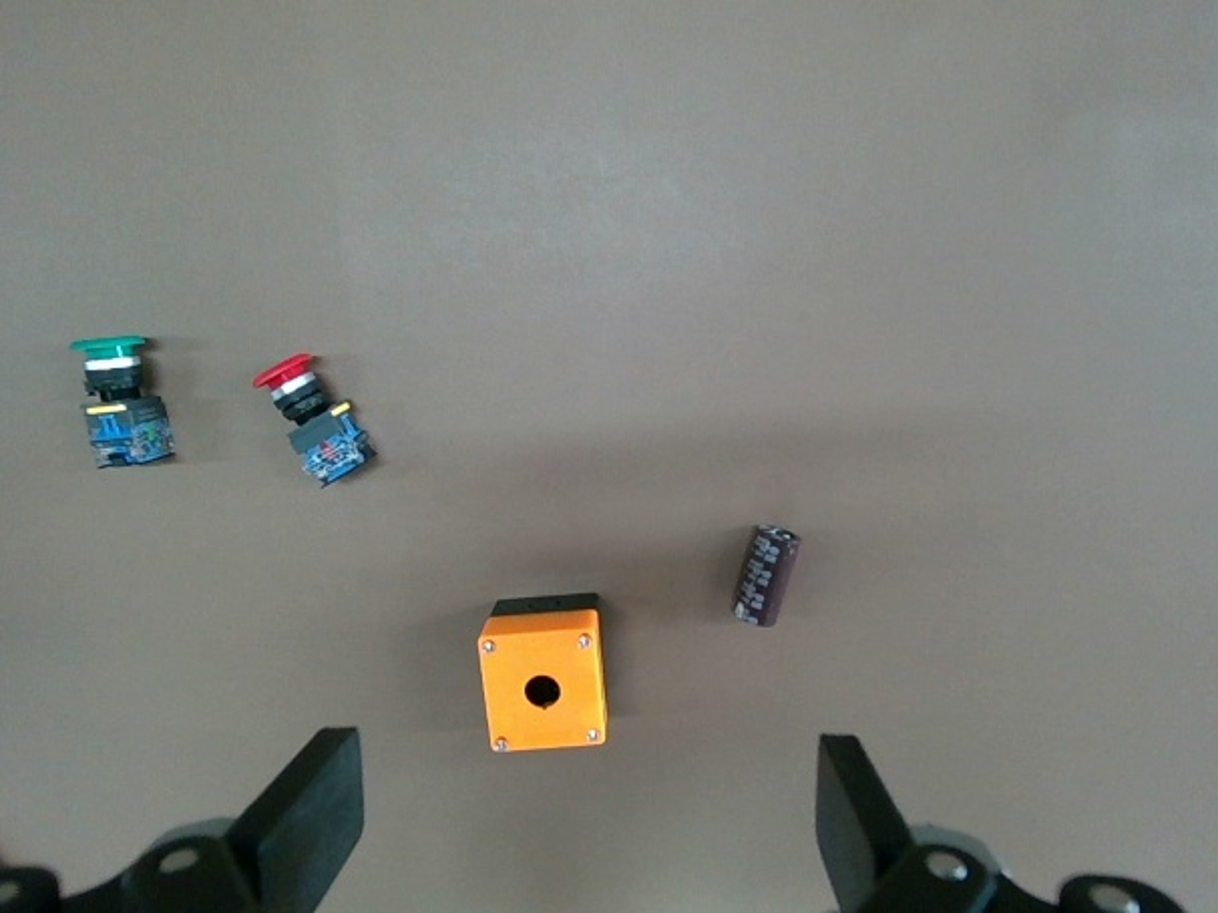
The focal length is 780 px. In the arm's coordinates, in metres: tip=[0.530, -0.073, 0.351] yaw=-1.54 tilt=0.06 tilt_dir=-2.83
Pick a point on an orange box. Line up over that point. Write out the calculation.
Orange box: at (537, 642)
Spot straight below the gripper: (617, 468)
Gap right in the picture ≈ -0.049 m
Gap up in the picture ≈ -0.097 m
Picture right, in the arm's axes = (cos(yaw), sin(yaw)) = (cos(-1.54), sin(-1.54)) = (0.031, -1.000)
Picture up, in the arm's axes = (-sin(yaw), cos(yaw)) = (1.000, 0.031)
Move = gap right × picture right + gap up × picture up = -0.049 × (0.031, -1.000) + (-0.097) × (1.000, 0.031) = (-0.099, 0.046) m
Goal = tip + move = (0.530, -0.073) + (-0.099, 0.046) = (0.431, -0.027) m
Distance to move = √((-0.099)² + 0.046²) = 0.109 m
Lined up already (within 0.02 m)? 0.109 ≥ 0.02, so no
